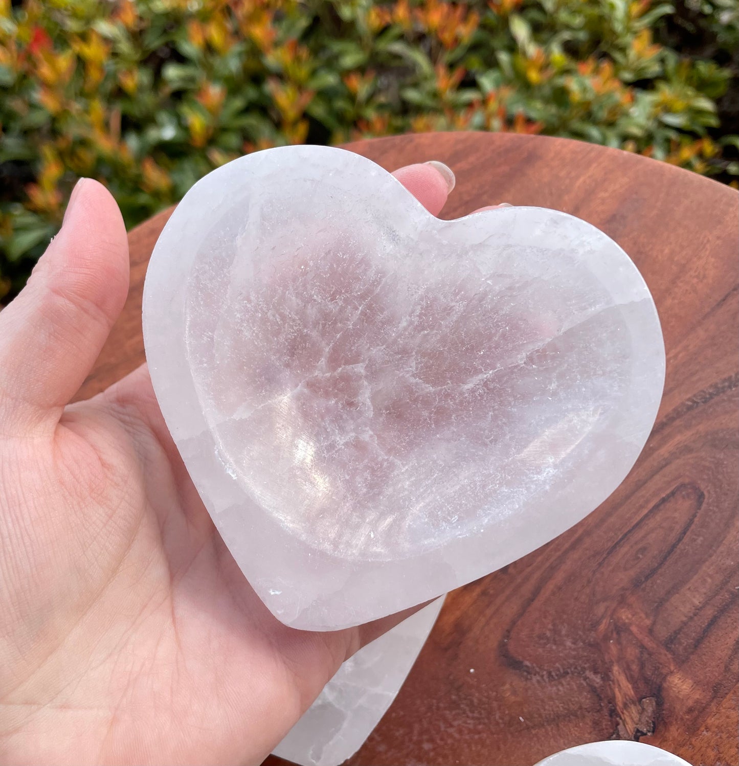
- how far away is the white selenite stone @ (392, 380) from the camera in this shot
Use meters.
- 0.235 m
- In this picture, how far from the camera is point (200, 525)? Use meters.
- 0.250 m
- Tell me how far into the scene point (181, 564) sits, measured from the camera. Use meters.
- 0.244 m
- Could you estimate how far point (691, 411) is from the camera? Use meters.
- 0.263 m
